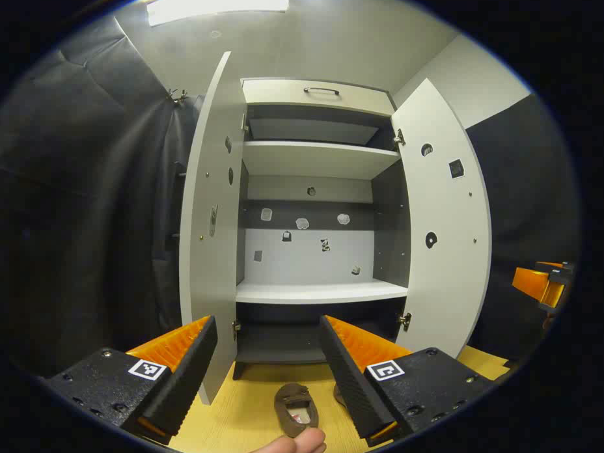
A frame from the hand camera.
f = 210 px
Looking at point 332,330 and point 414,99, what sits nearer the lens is point 332,330.
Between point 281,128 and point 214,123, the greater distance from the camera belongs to point 281,128.
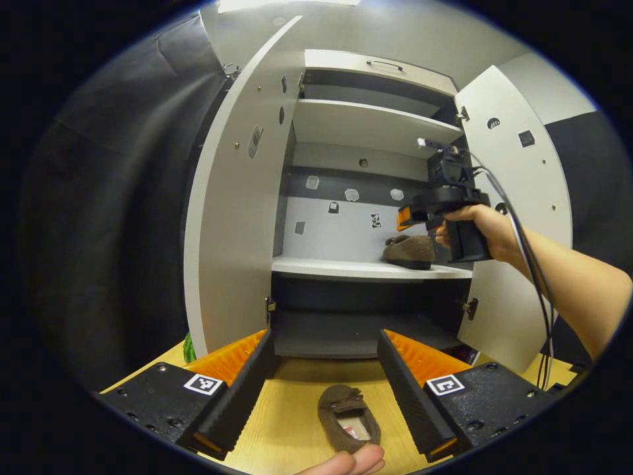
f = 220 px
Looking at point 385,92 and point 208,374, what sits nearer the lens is point 208,374.
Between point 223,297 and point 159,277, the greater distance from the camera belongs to point 159,277.
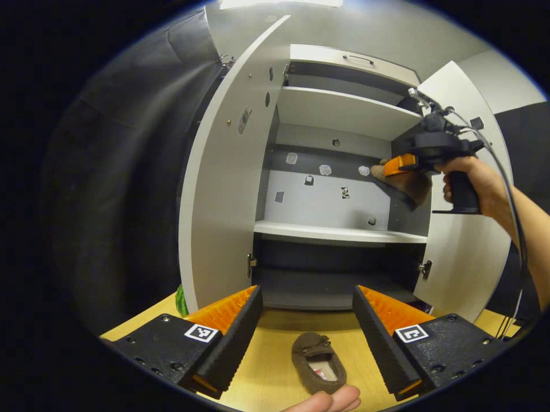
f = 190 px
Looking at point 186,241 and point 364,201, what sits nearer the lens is point 186,241.
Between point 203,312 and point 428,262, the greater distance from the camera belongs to point 428,262.
